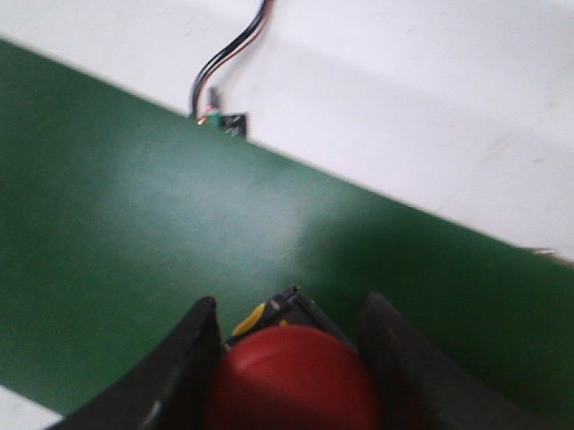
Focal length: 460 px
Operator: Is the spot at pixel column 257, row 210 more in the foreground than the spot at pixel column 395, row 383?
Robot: no
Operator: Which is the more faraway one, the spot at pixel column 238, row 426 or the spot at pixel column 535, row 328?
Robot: I'd go with the spot at pixel column 535, row 328.
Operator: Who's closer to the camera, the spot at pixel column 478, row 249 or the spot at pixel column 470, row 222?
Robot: Pretty sure it's the spot at pixel column 478, row 249.
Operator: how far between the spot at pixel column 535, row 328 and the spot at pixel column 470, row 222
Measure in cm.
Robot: Estimated: 8 cm.
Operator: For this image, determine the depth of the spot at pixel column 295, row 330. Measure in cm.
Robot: Looks like 10 cm.
